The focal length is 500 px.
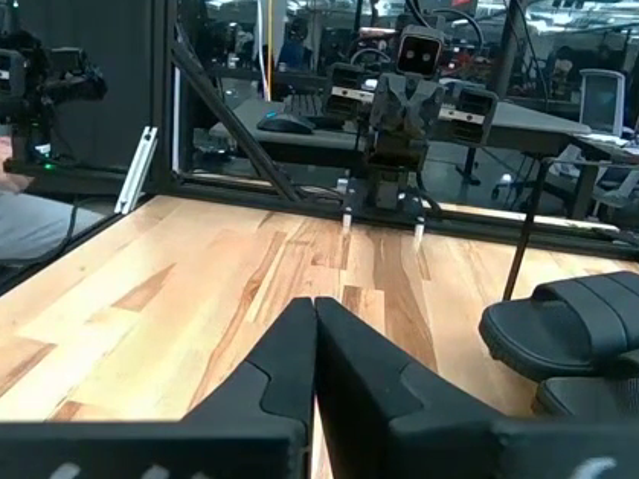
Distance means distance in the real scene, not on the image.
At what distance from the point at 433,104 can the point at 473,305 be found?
220 millimetres

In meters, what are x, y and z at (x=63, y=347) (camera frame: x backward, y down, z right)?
(-0.380, 0.087, -0.206)

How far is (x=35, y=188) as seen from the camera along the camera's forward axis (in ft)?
2.582

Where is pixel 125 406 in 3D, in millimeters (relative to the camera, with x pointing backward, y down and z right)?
(-332, 116, -134)

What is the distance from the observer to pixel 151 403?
339mm

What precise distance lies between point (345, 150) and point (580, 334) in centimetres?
74.0

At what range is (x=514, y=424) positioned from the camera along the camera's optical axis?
1.45 inches

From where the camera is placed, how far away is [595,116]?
11.058ft

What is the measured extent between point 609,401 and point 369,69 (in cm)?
43.5

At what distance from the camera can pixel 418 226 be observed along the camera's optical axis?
2.454ft

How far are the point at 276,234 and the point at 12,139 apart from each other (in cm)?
50.6

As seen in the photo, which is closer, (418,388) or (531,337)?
(418,388)

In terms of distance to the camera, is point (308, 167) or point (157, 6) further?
point (308, 167)

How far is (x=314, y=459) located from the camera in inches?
12.42

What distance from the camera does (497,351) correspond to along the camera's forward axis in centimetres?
38.6

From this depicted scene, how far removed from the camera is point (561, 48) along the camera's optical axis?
3578 millimetres

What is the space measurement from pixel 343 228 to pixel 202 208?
219 millimetres

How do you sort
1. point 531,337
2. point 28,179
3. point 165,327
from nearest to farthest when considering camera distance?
point 531,337 → point 165,327 → point 28,179

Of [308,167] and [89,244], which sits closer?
[89,244]

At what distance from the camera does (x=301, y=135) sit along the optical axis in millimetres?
1082

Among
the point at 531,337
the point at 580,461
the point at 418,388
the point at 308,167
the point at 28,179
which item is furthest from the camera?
the point at 308,167

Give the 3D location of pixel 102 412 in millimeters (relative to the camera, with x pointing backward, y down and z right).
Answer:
(-322, 117, -147)

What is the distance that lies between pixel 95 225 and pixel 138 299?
0.227m
